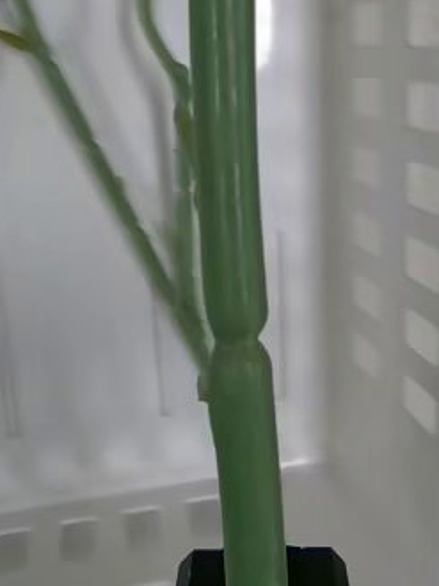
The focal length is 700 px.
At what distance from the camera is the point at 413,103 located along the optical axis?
8.61 inches

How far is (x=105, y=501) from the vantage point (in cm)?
29.9

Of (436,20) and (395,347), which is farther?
(395,347)

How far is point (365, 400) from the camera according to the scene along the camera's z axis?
28.6 cm

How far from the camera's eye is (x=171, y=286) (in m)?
0.27

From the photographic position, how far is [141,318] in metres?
0.28

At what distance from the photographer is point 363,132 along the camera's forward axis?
25.3 cm

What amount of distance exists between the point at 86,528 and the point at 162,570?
39mm

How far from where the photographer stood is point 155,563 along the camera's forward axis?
26.9 centimetres

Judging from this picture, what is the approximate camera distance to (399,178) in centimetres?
23.7

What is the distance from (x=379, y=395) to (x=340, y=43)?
0.14 m

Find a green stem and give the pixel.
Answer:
(228, 187)

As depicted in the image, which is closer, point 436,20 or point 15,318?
point 436,20

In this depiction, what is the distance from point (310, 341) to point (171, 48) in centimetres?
13.1

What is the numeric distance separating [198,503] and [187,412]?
0.04m

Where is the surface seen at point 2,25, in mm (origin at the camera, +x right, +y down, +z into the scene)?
(-74, -91, 232)

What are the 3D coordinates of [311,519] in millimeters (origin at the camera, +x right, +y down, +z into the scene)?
(37, 89, 284)

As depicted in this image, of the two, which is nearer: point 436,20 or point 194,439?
point 436,20
